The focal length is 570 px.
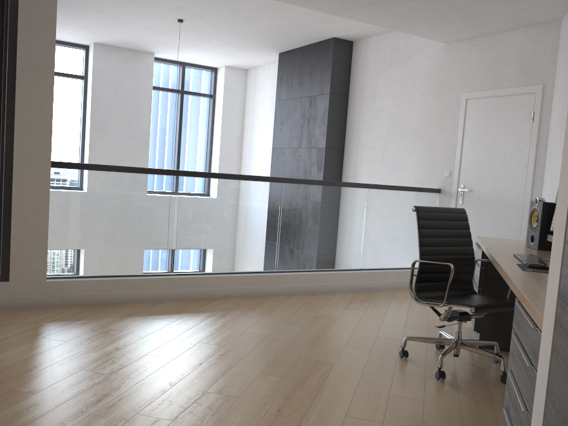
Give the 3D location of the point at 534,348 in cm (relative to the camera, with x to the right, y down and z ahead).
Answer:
(81, 44, 184)

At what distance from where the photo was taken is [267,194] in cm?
528

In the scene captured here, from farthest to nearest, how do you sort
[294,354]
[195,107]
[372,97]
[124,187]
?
[195,107] → [372,97] → [124,187] → [294,354]

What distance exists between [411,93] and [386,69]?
606 millimetres

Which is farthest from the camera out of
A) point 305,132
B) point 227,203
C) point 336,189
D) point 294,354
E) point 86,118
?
point 86,118

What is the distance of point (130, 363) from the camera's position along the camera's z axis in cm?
323

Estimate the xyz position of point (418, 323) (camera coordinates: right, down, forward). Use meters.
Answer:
(1.09, 0.90, 4.64)

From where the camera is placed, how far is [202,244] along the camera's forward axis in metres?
5.00

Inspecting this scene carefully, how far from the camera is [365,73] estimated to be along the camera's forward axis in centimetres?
757

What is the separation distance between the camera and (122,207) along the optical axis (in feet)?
15.2

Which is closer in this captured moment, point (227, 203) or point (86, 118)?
point (227, 203)

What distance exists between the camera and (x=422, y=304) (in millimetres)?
3487

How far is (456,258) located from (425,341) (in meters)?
0.58

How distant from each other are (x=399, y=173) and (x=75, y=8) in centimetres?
454

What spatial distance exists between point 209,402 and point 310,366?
2.68 ft

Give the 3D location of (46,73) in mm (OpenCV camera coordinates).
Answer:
(-1718, -1010, 4169)

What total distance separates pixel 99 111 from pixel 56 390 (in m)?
7.33

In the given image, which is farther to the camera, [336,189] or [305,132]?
[305,132]

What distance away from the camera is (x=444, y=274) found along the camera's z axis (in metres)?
3.70

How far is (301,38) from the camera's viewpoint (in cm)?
788

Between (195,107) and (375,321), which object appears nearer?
(375,321)

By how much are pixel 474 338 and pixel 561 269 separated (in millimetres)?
2938

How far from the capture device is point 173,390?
2.88 meters
